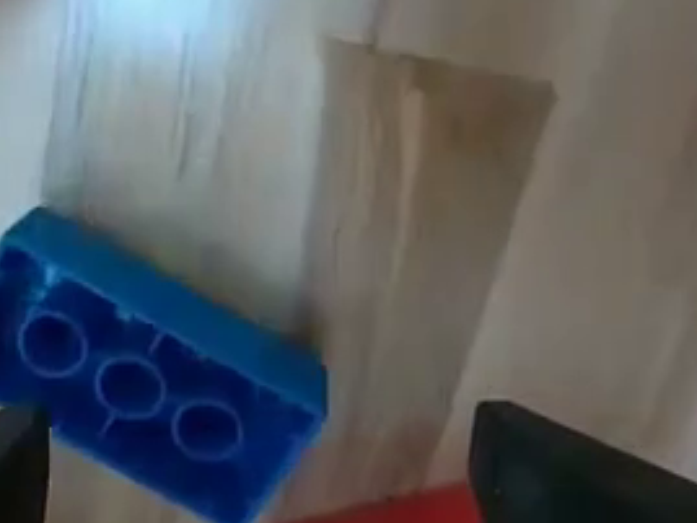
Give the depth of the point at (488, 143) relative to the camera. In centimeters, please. 15.8
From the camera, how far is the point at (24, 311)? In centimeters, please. 14.4
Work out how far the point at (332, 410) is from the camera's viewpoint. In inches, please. 6.9
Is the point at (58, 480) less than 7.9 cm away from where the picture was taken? No.
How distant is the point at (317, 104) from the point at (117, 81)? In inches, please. 1.4
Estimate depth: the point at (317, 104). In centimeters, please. 15.4
